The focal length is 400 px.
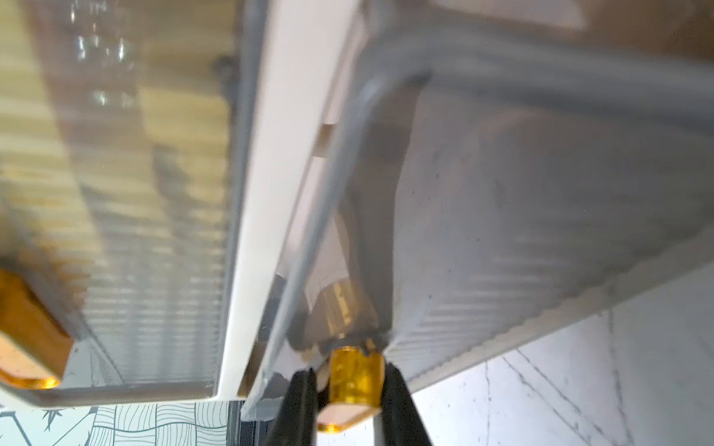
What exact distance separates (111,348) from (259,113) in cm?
10.0

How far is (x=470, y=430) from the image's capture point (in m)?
0.155

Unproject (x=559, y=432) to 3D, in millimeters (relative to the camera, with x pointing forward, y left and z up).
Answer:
(118, -54, -51)

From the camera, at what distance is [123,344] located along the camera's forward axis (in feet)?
0.377

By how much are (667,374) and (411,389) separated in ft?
0.306

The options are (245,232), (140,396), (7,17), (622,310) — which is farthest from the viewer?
(140,396)

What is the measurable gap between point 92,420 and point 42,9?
713 mm

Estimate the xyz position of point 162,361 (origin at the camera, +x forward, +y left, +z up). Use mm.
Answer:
(133, 63, -41)

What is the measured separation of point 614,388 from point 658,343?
0.016 m

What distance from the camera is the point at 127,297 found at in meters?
0.091

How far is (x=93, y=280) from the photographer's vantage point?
0.270 feet

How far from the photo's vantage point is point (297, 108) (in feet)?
0.160

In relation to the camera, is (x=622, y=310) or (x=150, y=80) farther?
(x=622, y=310)

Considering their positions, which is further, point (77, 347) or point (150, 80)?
point (77, 347)

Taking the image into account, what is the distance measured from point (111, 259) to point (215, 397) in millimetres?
109

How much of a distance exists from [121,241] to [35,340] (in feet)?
0.111

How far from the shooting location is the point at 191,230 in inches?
2.79

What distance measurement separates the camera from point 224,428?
64.0cm

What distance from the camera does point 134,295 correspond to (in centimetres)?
9.1

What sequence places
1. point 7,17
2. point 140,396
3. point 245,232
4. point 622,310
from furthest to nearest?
point 140,396, point 622,310, point 245,232, point 7,17

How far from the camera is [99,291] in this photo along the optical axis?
0.284ft

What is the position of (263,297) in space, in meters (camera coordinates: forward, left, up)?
(0.096, 0.022, -0.016)
